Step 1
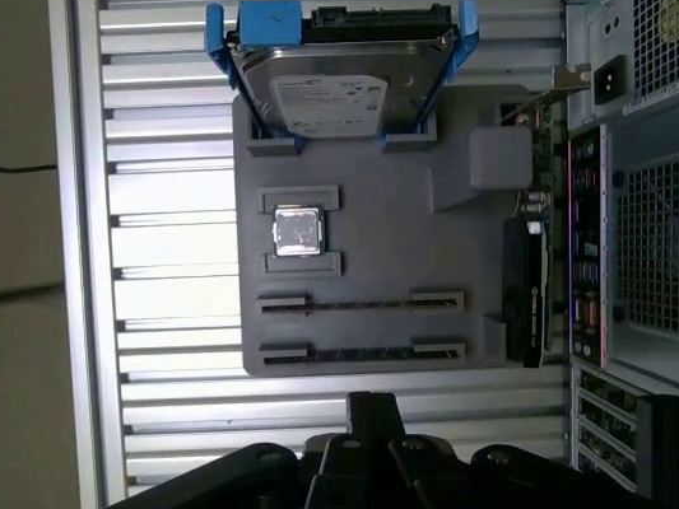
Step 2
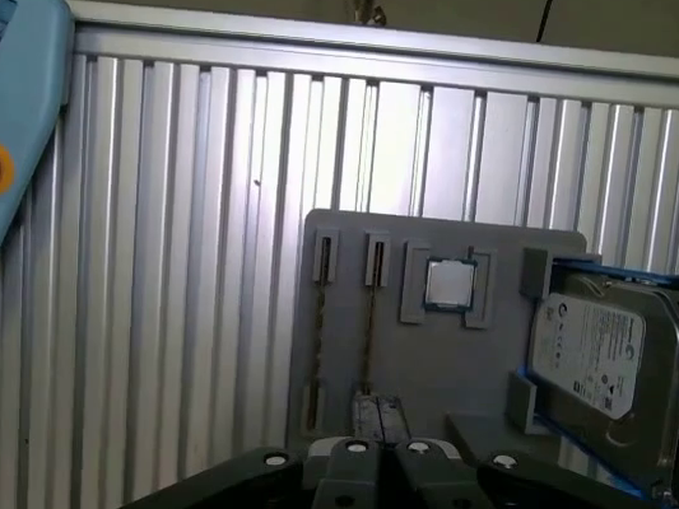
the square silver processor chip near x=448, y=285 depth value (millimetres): 355
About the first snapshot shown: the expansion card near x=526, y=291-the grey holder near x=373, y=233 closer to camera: expansion card
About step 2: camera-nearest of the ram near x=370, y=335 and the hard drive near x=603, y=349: hard drive
